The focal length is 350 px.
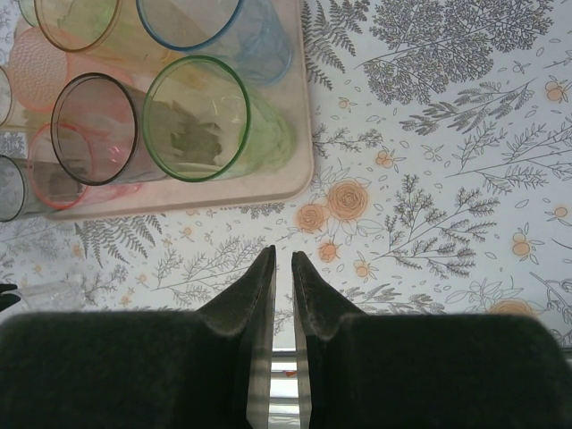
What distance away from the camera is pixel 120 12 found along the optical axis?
0.25 m

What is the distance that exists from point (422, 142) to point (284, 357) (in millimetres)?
262

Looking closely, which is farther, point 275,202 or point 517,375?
point 275,202

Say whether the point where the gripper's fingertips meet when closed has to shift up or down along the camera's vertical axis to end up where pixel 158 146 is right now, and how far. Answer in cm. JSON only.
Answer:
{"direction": "up", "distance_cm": 6.7}

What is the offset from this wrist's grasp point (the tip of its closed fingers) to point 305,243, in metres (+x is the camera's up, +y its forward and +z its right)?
(-0.012, 0.214, 0.020)

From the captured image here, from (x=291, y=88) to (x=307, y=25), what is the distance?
0.06 metres

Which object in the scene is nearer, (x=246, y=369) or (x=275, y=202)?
(x=246, y=369)

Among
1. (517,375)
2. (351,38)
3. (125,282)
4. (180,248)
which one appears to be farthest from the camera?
(125,282)

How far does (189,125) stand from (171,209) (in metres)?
0.15

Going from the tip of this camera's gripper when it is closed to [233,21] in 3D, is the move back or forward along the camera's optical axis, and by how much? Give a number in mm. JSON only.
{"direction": "forward", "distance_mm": 70}

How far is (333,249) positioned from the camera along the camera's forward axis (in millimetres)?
354

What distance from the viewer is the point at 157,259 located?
42.1cm

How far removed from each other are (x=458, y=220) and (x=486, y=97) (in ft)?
0.36

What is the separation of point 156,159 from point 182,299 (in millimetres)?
223

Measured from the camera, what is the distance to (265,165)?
1.012 ft

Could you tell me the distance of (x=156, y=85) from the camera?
9.46 inches

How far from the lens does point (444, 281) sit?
0.32 m

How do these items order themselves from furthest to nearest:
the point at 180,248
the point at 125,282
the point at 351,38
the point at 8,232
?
the point at 8,232 > the point at 125,282 > the point at 180,248 > the point at 351,38

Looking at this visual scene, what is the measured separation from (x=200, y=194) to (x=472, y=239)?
0.914 feet

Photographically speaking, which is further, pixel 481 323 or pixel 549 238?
pixel 549 238

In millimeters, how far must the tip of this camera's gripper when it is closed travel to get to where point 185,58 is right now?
160

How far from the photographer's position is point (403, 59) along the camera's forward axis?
32.2cm

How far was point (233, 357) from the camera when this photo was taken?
0.05 meters

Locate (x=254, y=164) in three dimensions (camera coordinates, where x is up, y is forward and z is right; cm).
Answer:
(3.8, 26.9, -2.6)

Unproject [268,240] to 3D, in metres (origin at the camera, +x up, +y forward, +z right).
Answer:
(-0.030, 0.375, -0.020)

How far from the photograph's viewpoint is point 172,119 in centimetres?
25.9

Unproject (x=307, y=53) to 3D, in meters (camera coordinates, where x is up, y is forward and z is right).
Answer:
(0.159, 0.349, 0.020)
